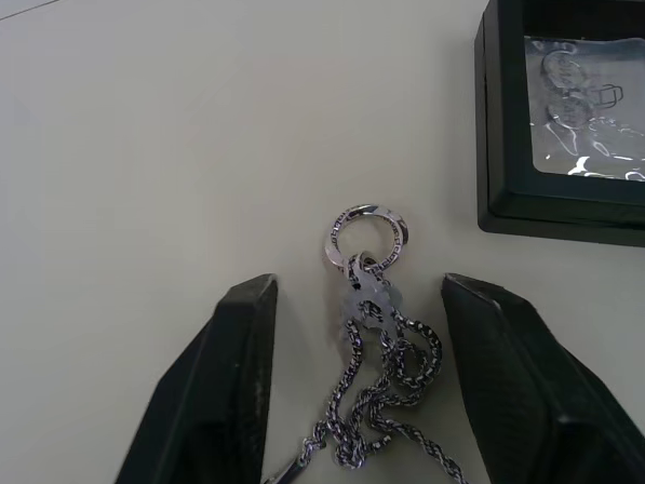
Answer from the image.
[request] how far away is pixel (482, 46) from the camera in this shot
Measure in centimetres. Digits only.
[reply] 11.5
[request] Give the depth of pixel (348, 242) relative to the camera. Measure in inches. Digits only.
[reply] 4.1
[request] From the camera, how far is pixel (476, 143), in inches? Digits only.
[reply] 4.4
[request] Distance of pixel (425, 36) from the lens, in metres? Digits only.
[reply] 0.127
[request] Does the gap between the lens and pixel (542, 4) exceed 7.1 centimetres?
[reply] Yes
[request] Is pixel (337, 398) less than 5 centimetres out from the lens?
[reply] No
